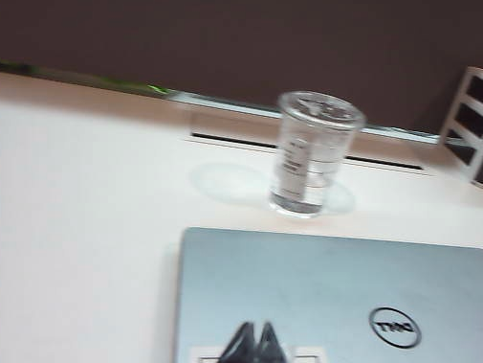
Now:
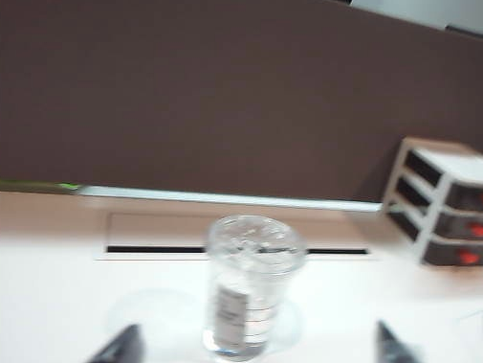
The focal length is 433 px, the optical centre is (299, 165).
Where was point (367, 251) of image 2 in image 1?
[422, 168]
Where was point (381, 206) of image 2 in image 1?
[438, 138]
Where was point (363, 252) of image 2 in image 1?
[418, 168]
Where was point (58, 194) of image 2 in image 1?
[152, 97]
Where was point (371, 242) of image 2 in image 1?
[426, 163]
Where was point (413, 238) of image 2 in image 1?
[467, 163]
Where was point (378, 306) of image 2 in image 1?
[428, 204]
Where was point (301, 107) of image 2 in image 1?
[367, 29]
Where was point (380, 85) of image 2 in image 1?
[445, 11]
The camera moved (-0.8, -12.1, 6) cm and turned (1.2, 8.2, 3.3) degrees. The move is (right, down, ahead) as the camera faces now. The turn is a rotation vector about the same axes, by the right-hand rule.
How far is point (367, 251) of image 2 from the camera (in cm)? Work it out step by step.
In image 1: (422, 168)
Lens distortion: small
With the camera's turn undone = (422, 168) rotated by (-1.2, -8.2, -3.3) degrees = (357, 172)
Shift in y = 172 - 251 = -79 px
Pixels from centre = 172 - 165 = 7 px
Depth = (focal length · move down - pixels from centre · move ahead) / shift = (433 · (-12.1) - 7 · 6) / (-79) = (-5239.3 - 42) / (-79) = -5281.3 / (-79) = 66.9 cm
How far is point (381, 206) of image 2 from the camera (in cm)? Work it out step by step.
In image 1: (438, 138)
Lens distortion: small
With the camera's turn undone = (438, 138) rotated by (-1.2, -8.2, -3.3) degrees = (371, 142)
Shift in y = 142 - 206 = -64 px
Pixels from centre = 142 - 165 = -23 px
Depth = (focal length · move down - pixels from centre · move ahead) / shift = (433 · (-12.1) - (-23) · 6) / (-64) = (-5239.3 - (-138)) / (-64) = -5101.3 / (-64) = 79.7 cm
